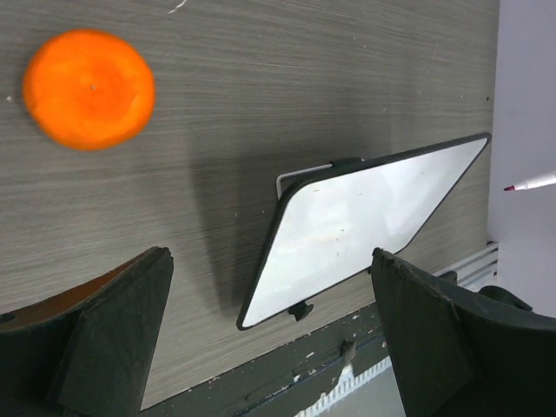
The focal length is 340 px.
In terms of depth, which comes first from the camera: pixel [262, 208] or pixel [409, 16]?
pixel [262, 208]
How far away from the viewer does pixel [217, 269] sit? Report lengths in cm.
about 35.7 cm
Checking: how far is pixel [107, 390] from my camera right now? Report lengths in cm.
about 9.0 cm
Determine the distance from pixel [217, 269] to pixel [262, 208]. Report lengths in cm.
about 8.2 cm
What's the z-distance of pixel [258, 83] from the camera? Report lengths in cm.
about 36.0 cm
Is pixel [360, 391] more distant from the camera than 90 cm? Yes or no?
no
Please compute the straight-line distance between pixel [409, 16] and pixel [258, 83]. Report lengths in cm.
about 29.9 cm
